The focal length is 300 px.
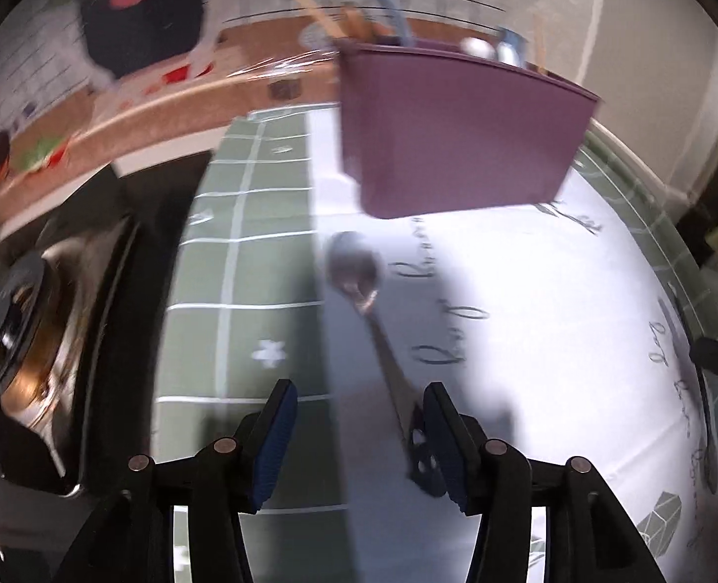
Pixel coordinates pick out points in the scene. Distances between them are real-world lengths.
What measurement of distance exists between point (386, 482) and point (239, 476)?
0.063 meters

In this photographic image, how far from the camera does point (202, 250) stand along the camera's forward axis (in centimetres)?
16.2

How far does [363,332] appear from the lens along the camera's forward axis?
143mm

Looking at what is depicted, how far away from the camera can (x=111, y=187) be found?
151 mm

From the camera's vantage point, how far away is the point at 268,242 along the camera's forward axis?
0.170m

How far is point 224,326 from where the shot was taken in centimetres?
13.6

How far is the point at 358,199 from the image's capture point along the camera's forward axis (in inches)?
7.45

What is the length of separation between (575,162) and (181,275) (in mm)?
422

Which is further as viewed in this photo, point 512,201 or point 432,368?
point 512,201

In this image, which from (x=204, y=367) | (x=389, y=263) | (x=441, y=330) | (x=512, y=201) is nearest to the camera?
(x=204, y=367)

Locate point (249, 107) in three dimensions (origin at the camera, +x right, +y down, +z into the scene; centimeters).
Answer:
(-12.0, -20.5, 27.6)

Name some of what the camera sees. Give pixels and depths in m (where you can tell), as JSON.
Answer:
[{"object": "stove burner", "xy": [25, 330]}, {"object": "metal spoon", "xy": [356, 270], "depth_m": 0.164}, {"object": "purple utensil holder", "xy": [460, 132], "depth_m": 0.145}]

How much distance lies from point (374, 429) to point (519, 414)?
0.226ft

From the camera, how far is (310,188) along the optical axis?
8.05 inches

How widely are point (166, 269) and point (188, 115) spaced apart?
22.9 cm

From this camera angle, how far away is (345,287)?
15.7 centimetres

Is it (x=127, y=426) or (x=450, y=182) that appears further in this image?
(x=450, y=182)

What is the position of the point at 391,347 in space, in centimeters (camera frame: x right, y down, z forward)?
(1.5, 2.6, 13.9)
